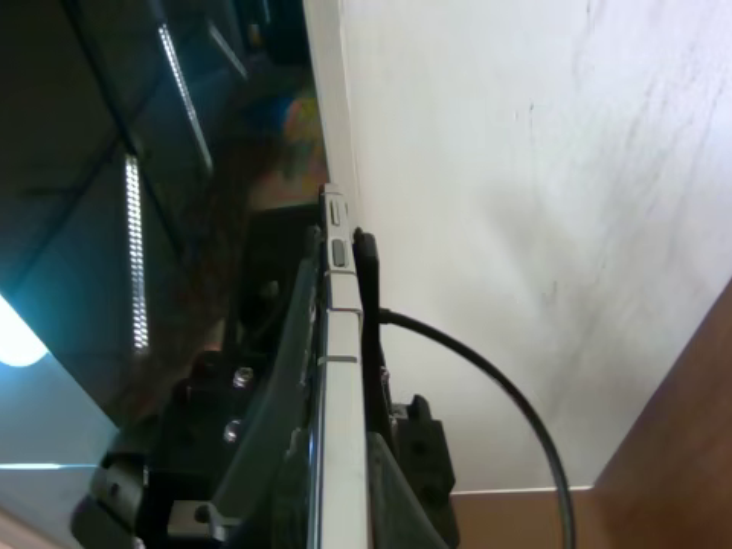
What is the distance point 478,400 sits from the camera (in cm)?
68.0

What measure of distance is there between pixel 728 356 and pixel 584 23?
38.3 centimetres

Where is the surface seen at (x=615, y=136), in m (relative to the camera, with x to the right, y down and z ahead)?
(0.193, -0.107, 0.389)

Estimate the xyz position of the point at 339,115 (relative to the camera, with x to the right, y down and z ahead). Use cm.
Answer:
(-2.1, -12.3, 38.0)

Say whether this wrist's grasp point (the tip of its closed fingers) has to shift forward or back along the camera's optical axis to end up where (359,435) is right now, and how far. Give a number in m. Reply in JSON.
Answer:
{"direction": "back", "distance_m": 0.017}

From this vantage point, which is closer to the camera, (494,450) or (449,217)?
(449,217)

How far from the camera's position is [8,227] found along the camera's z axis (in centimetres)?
84.0

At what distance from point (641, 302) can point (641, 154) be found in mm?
193

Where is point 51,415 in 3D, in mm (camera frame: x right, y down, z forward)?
(-754, 338, 1147)

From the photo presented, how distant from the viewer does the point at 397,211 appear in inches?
17.63

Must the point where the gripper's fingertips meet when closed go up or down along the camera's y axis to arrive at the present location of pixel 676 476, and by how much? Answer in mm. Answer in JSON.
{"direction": "down", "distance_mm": 214}

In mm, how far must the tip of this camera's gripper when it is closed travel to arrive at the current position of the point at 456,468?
832

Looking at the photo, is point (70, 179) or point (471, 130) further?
point (70, 179)

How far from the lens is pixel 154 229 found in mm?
822

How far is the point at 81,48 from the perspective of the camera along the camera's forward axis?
610 mm

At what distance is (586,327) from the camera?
1.839 ft

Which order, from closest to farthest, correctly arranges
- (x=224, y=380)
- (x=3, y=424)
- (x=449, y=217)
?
(x=224, y=380) → (x=449, y=217) → (x=3, y=424)

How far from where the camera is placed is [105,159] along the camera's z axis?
2.405 feet

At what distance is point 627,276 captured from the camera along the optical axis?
502mm

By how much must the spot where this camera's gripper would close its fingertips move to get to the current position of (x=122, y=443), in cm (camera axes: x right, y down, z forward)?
(-11.5, 4.8, 14.1)

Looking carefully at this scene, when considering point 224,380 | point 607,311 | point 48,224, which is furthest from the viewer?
point 48,224

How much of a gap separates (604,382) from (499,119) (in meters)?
0.417

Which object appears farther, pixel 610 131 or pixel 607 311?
pixel 607 311

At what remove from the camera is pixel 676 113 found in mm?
375

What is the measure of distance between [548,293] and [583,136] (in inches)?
7.25

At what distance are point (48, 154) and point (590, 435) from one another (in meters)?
0.925

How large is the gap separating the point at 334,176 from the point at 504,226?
0.161 meters
